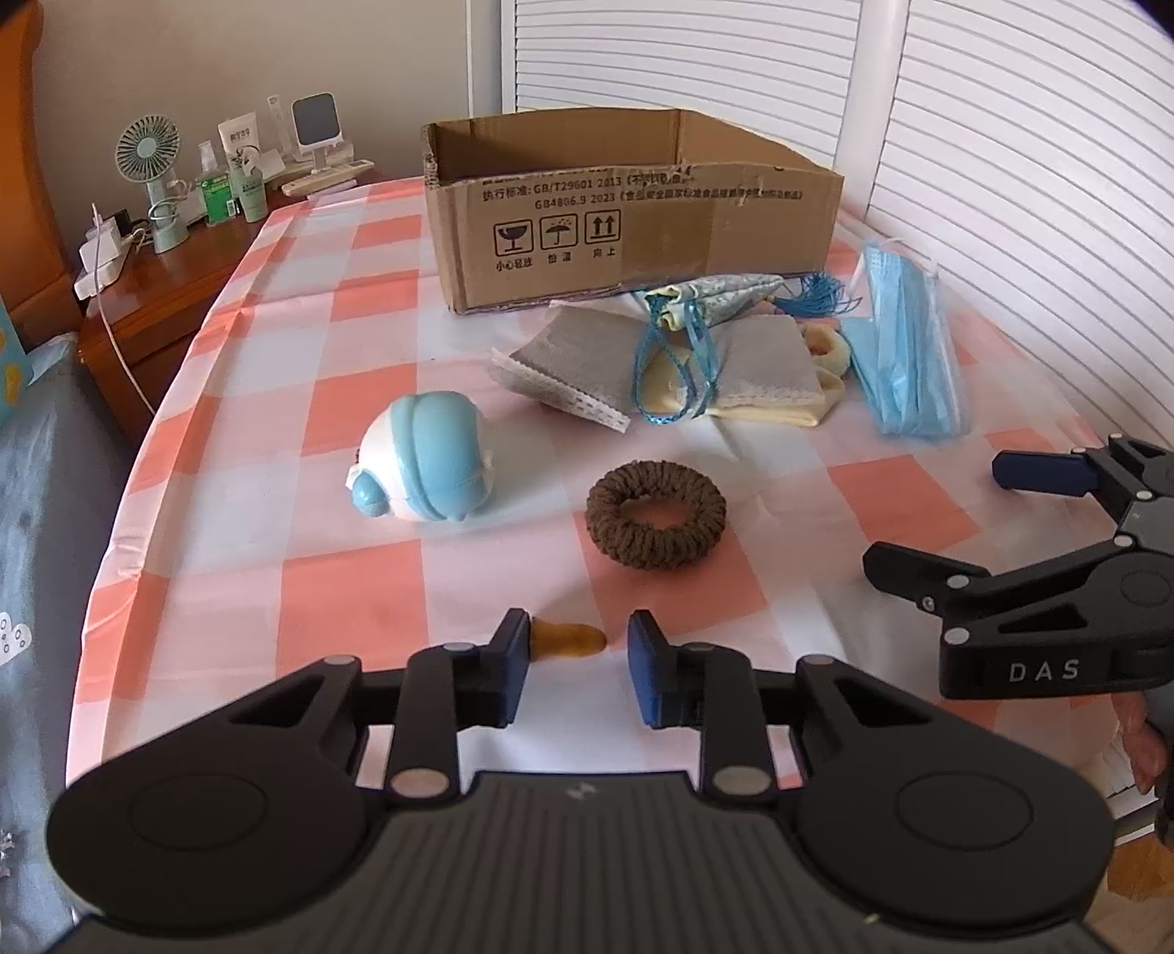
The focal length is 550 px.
Is pulling the blue face mask to the right in the photo a way to move it away from the brown scrunchie?

yes

If the brown scrunchie were slid straight toward the blue face mask, would it move right or left across the image?

right

